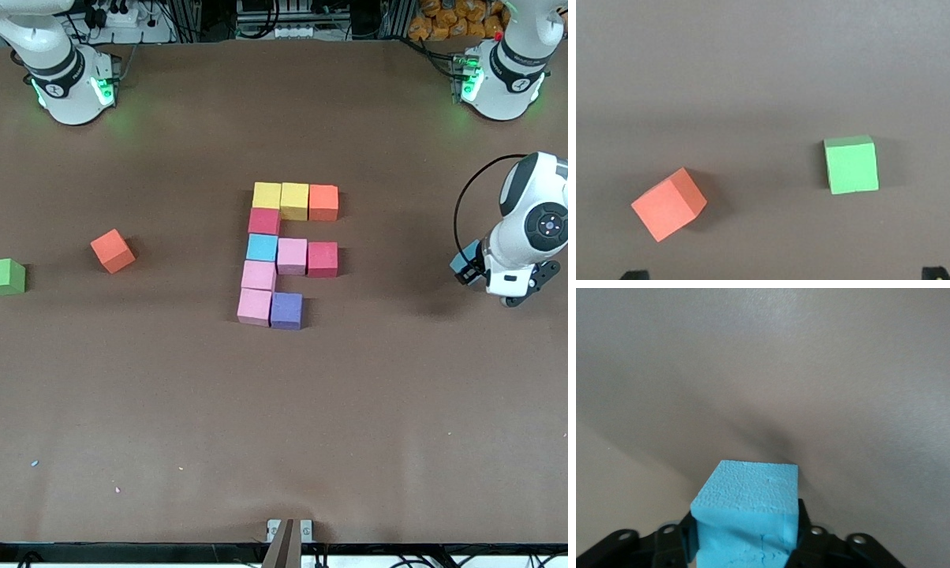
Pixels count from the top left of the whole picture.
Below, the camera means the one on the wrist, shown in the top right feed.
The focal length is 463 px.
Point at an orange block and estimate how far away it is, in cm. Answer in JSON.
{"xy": [669, 204], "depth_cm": 57.6}
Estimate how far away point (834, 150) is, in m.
0.562
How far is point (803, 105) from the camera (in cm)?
61.3
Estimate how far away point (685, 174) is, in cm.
61.9
